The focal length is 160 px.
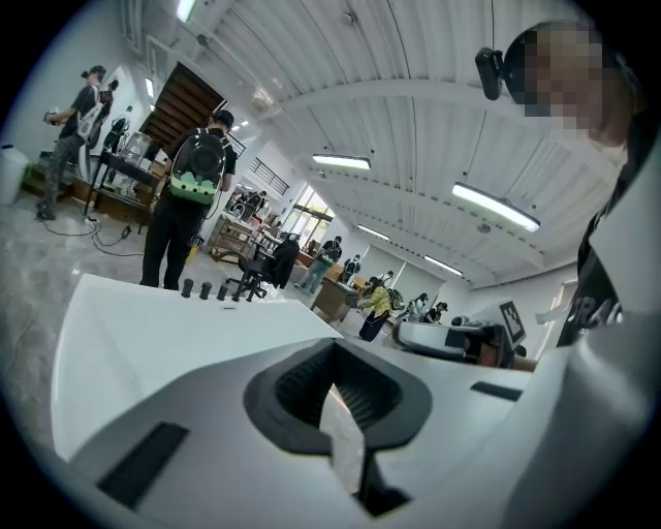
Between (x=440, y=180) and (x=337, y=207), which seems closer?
(x=440, y=180)

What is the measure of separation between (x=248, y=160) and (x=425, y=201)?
10.422ft

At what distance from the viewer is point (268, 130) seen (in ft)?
7.423

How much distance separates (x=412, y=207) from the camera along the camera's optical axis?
109.97 inches

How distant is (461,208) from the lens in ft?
6.400

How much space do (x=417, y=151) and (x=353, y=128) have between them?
0.900 meters

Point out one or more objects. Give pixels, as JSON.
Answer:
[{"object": "person", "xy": [193, 206]}, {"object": "white bathtub", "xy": [176, 320]}, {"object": "office chair", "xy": [258, 271]}]

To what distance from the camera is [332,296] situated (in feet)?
8.030

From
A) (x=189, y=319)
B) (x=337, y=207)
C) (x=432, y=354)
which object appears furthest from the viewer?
(x=337, y=207)

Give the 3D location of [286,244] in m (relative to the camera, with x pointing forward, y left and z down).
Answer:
(2.061, 0.614, -0.258)

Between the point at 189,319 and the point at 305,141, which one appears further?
the point at 305,141

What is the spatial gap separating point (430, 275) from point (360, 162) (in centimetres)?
358.3

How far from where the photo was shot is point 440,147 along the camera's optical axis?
1313 millimetres

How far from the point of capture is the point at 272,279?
190.1 cm

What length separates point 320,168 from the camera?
124.80 inches

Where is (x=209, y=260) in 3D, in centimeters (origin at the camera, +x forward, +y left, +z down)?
(210.2, 193.7, -3.9)

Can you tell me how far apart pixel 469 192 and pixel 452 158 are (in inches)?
17.97

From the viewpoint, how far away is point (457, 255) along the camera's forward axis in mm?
3459
